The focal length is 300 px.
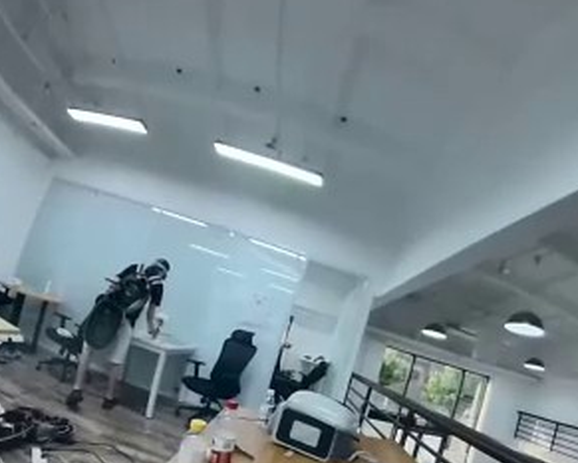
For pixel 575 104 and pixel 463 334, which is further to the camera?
pixel 463 334

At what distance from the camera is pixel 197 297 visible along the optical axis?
420.9 centimetres

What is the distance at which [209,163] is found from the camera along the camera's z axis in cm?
494.1

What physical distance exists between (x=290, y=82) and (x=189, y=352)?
11.082 ft

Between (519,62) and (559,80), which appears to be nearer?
(559,80)

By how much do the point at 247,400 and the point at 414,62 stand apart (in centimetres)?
422.9

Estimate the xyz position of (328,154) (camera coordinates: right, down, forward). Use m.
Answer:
(0.511, -1.083, 4.334)

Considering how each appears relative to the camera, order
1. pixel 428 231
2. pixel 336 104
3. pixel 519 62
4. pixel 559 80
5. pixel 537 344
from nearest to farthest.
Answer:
pixel 559 80 < pixel 519 62 < pixel 428 231 < pixel 336 104 < pixel 537 344

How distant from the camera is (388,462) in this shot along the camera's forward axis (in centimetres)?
104.1

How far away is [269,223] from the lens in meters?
4.559

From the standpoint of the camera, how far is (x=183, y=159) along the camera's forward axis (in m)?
4.970

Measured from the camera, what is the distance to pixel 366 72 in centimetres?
298.0

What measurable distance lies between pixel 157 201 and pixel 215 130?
1.300 metres

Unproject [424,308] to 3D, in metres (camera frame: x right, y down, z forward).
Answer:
(3.097, 1.729, 6.374)

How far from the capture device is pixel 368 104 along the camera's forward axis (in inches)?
130.23

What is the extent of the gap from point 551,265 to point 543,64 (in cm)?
337.0

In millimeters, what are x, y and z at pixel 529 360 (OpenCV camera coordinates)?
(5596, 2839, 5082)

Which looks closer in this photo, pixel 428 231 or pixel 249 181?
pixel 428 231

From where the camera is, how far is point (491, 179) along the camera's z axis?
6.104 ft

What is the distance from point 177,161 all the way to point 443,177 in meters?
3.849

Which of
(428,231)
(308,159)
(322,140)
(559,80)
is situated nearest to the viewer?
(559,80)

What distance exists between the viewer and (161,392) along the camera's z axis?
3.710 meters

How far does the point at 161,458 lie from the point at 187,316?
2150 mm
